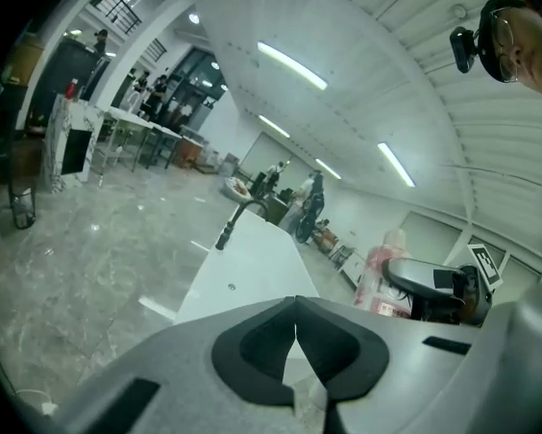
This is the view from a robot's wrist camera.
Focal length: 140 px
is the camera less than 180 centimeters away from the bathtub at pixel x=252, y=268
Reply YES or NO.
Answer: YES
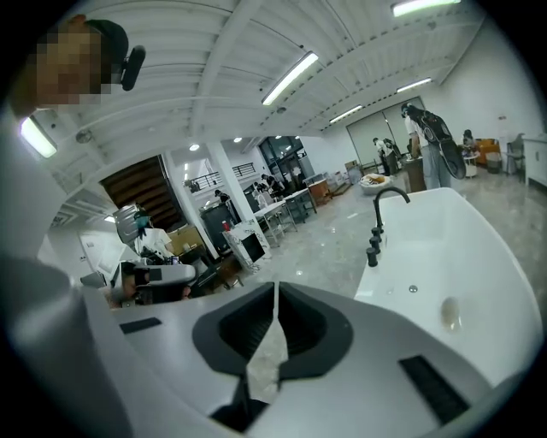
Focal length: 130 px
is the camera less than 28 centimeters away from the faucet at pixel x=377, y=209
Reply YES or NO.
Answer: NO
